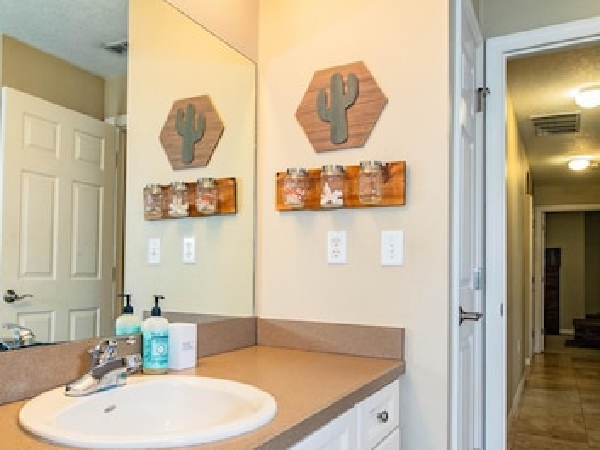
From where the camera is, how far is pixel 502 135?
2518 millimetres

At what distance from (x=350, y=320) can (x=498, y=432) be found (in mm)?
1073

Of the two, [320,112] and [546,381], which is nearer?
[320,112]

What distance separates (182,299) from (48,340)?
0.58 metres

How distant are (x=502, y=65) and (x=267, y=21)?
3.68 ft

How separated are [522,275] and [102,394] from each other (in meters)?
5.20

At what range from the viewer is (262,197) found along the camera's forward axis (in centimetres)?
199

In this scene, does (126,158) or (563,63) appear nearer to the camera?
(126,158)

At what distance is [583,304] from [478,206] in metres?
8.49

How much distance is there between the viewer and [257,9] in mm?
2078

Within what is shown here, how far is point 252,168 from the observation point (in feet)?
6.51

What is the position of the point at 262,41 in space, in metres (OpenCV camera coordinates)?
(-0.15, -0.70, 2.06)

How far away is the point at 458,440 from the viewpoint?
177cm

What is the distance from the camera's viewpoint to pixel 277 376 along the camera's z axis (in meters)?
1.39

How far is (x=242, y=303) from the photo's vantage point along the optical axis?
1902 mm

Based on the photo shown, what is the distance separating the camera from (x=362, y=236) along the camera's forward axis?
1785mm

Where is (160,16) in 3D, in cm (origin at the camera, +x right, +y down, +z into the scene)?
(-43, -63, 161)

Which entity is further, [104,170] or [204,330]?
[204,330]

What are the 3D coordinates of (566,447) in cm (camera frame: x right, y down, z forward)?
(164, 139, 331)

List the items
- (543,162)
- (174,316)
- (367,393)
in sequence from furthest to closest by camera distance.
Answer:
(543,162) → (174,316) → (367,393)

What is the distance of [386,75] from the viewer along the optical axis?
181 cm

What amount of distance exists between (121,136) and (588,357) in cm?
720

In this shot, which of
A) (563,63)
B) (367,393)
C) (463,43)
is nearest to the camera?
(367,393)
